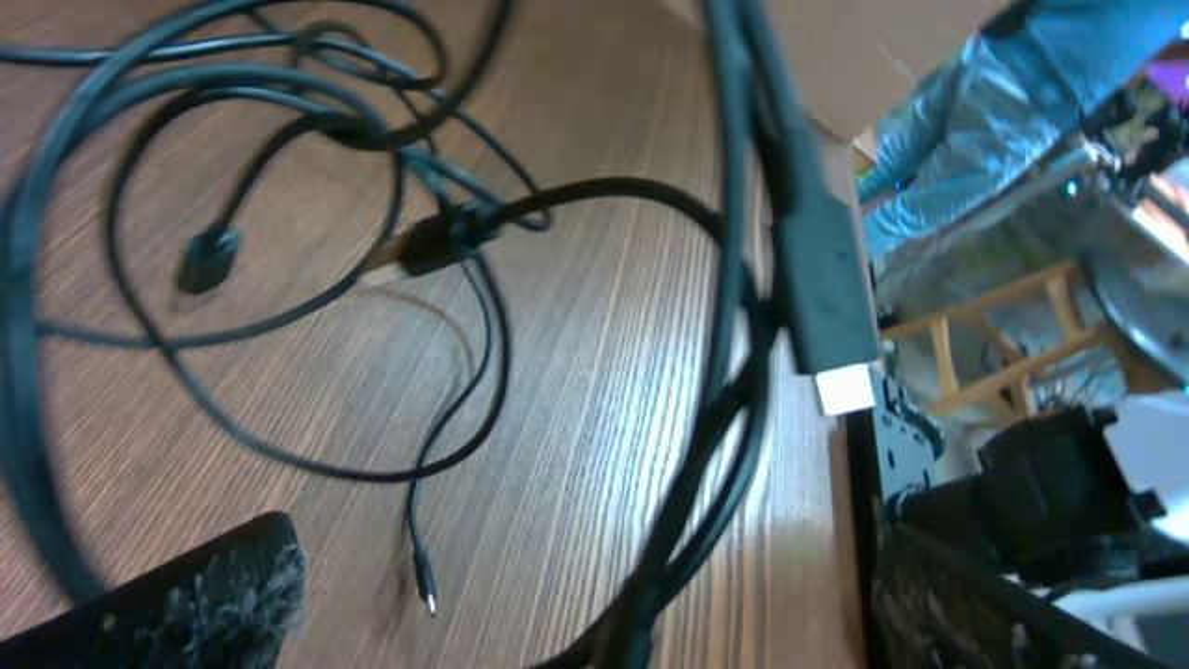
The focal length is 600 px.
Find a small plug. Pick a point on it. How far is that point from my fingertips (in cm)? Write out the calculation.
Where the fingertips would meet: pixel (589, 549), depth: about 9.5 cm
Small plug: pixel (212, 248), depth: about 28.5 cm
Ahead = object depth - fingertip depth = 28.5 - 9.5 = 19.0 cm
Right of the fingertips: about -18.1 cm
Down from the fingertips: about -7.6 cm
Total distance = sqrt(ahead^2 + right^2 + down^2) = sqrt(19.0^2 + (-18.1)^2 + (-7.6)^2) = 27.3 cm
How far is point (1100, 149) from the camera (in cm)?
175.0
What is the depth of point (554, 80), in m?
0.503
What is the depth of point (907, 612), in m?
0.086
